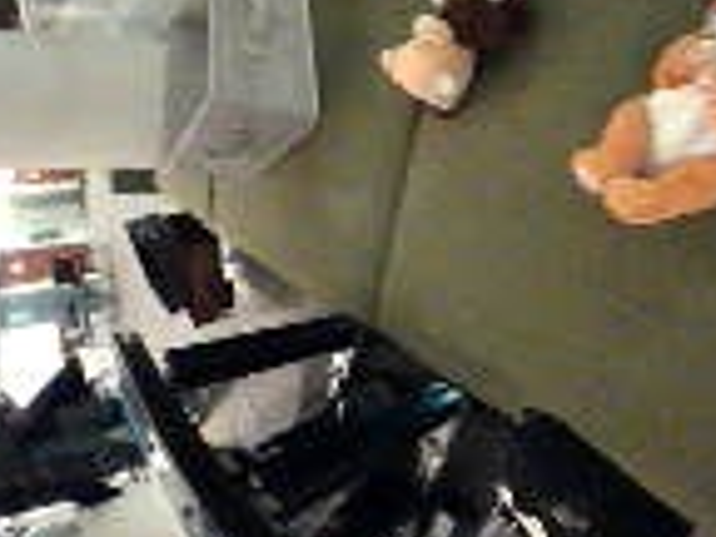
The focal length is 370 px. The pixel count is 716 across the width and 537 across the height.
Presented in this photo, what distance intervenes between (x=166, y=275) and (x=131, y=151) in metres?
0.550

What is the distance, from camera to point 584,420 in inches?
11.67

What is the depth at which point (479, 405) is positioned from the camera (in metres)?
0.502

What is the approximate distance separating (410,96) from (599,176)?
29.4 centimetres

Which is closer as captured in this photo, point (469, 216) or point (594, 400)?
point (594, 400)

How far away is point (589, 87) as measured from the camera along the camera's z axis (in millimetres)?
274

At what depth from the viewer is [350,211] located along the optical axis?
20.53 inches

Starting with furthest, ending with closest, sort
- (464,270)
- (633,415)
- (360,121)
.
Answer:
(360,121)
(464,270)
(633,415)

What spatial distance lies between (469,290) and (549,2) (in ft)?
1.016

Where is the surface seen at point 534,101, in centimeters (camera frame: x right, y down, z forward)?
(15.8, -16.3, 31.4)

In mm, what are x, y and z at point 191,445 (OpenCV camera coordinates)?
(-199, 193, 390)

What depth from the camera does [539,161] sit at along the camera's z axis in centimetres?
31.6

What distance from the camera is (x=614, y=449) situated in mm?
273

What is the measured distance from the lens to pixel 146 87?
136.6cm

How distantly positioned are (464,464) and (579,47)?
57.9cm

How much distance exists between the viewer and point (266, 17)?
0.495 meters

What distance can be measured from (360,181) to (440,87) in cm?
19.7

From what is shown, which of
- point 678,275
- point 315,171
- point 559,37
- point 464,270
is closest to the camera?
point 678,275

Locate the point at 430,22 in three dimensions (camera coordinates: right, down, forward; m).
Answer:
(0.054, -0.222, 0.300)

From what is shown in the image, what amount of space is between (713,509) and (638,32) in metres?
0.444

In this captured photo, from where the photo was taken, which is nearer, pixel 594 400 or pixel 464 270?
pixel 594 400

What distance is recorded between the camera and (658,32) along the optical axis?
0.728ft

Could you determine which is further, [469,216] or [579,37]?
[469,216]
